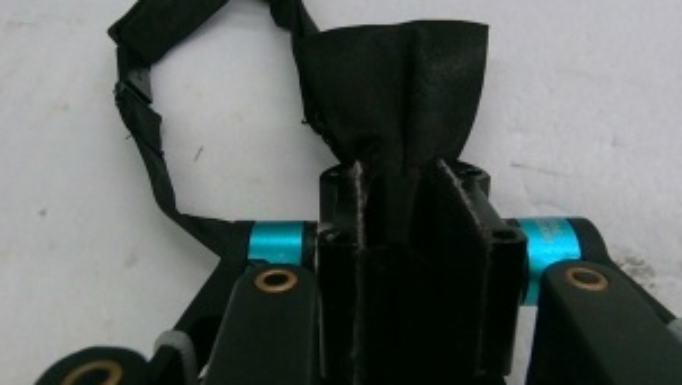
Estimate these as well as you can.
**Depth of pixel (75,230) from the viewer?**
Roughly 129 mm.

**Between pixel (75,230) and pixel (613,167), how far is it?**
Roughly 138 mm.

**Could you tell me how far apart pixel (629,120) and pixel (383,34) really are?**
Roughly 68 mm.

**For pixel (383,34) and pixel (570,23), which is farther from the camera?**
Pixel (570,23).

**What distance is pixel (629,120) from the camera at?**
Roughly 125 mm.

